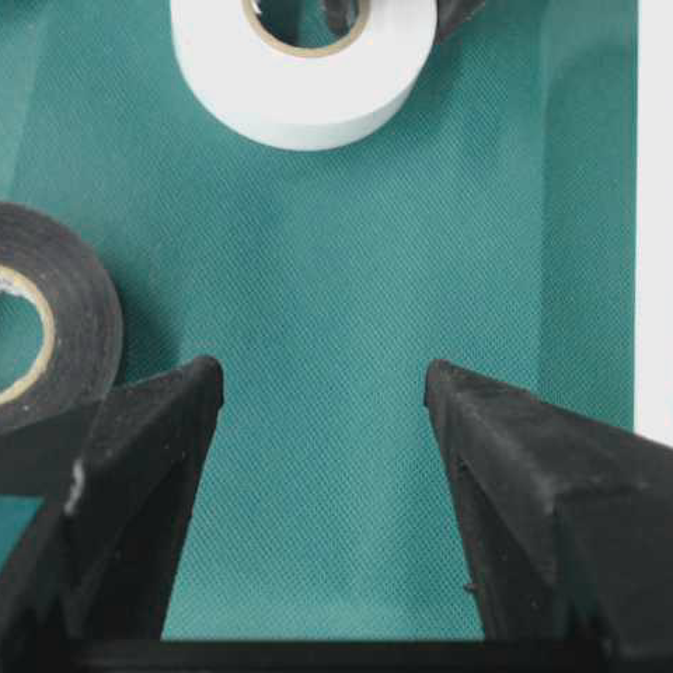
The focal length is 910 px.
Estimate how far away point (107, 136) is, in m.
0.259
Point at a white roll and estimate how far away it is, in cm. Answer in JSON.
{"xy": [286, 97], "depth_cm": 24.7}
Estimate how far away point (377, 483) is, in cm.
25.0
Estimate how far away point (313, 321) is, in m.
0.257
